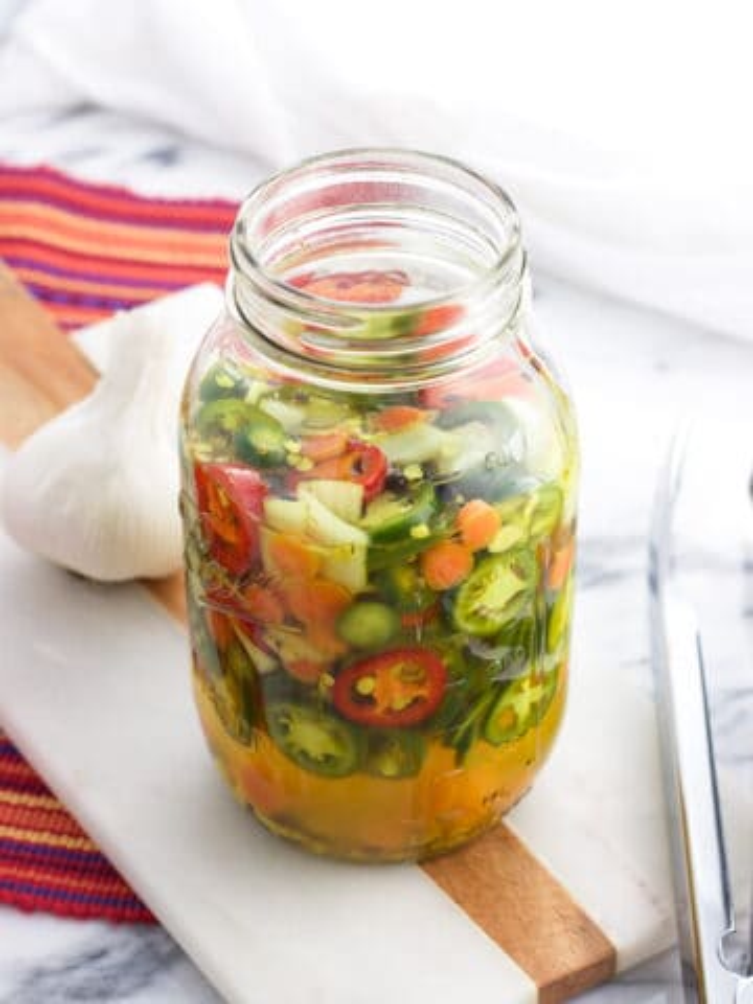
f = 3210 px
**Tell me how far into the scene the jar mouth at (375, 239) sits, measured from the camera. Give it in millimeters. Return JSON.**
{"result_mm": 787}

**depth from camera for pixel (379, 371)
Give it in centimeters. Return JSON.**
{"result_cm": 72.8}

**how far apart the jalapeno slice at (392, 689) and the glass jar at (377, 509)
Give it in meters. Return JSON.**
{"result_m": 0.049}

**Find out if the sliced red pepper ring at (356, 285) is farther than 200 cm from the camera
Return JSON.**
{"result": false}

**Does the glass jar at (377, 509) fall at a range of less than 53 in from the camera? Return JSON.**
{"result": true}

